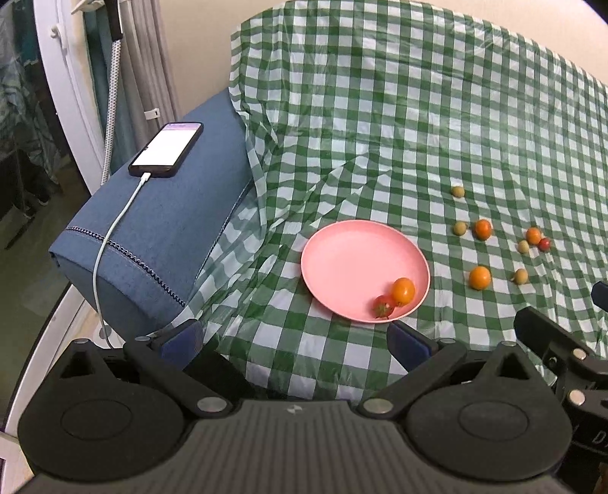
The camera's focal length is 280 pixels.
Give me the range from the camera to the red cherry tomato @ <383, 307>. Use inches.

14.0 inches

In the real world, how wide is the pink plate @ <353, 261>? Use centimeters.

19.8 centimeters

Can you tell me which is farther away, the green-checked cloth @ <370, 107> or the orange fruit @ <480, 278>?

The green-checked cloth

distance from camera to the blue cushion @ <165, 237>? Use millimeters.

314 millimeters

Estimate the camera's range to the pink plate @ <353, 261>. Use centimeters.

44.2 centimeters

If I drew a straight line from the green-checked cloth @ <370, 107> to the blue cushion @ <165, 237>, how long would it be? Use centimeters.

58.1 centimeters

